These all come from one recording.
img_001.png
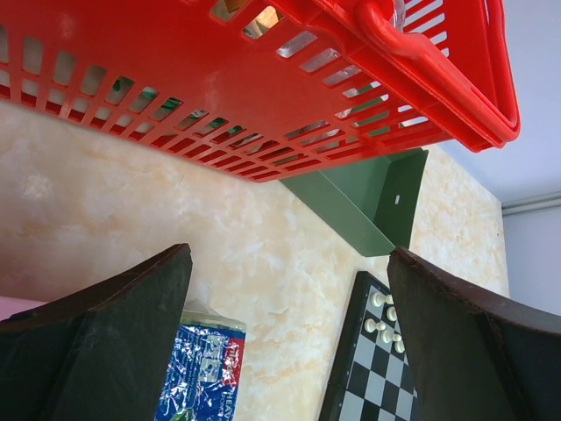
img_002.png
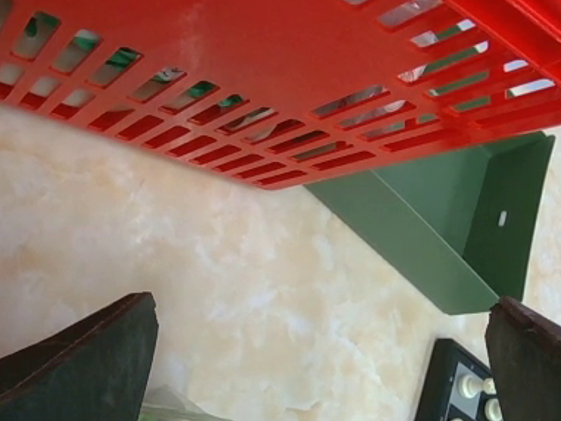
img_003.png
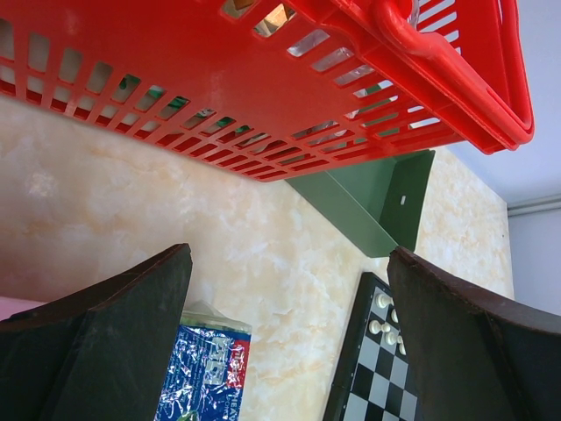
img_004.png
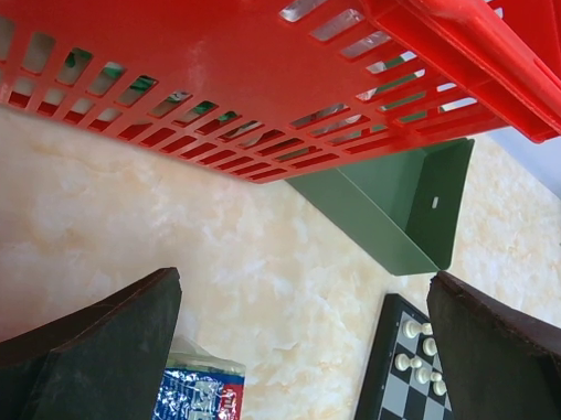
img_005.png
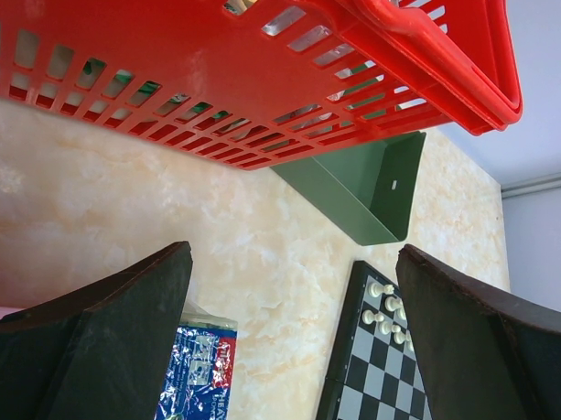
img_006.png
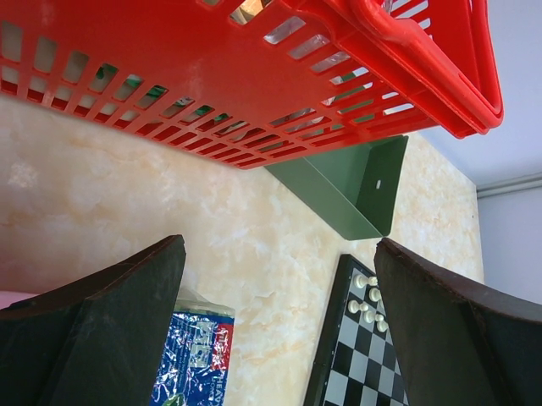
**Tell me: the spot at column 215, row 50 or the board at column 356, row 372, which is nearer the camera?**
the spot at column 215, row 50

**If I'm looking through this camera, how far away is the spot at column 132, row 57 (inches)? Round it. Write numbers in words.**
seven inches

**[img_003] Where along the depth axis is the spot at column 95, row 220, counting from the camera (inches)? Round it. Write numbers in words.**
ten inches

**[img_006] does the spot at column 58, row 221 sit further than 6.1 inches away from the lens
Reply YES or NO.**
YES

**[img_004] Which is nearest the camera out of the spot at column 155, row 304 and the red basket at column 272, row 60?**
the spot at column 155, row 304

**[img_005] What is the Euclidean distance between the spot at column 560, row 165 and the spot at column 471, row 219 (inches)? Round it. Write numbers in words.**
eleven inches

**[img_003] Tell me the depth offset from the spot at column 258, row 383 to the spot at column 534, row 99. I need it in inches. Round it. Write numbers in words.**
nine inches

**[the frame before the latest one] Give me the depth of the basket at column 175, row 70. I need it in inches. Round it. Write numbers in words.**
seven inches

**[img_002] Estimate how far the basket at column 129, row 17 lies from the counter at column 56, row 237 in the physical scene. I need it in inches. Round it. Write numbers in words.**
five inches

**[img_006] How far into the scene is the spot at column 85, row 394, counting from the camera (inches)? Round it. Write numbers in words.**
three inches

